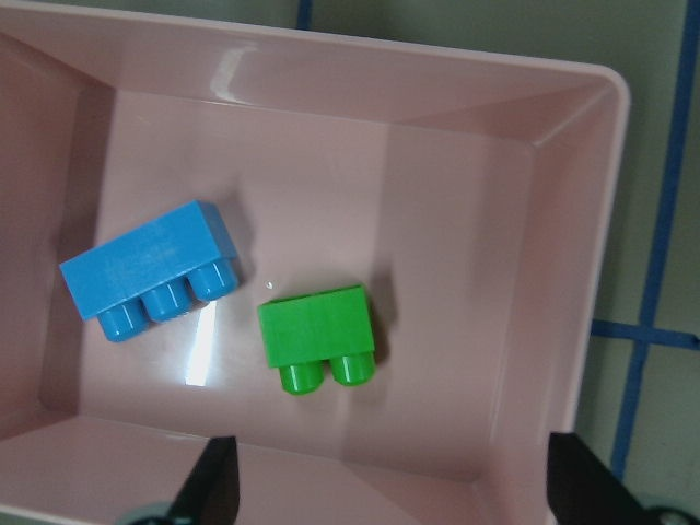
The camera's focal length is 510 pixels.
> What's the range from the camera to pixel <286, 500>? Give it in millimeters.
278 mm.
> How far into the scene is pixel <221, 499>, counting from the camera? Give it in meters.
0.128 m.
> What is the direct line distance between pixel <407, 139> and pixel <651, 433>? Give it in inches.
9.3 in.
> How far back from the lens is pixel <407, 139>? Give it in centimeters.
31.5 cm.
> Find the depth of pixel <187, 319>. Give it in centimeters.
32.8 cm.
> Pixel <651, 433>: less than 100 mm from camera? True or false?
False.
